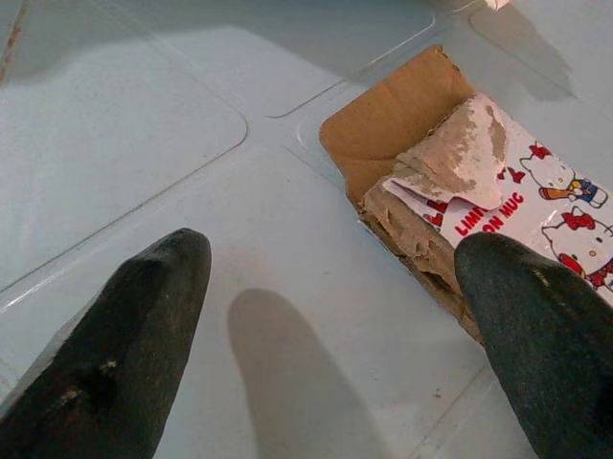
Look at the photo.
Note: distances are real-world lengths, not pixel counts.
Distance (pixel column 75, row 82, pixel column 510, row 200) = 0.163 m
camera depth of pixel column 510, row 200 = 0.131 m
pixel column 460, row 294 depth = 0.095 m
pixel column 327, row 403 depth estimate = 0.106 m
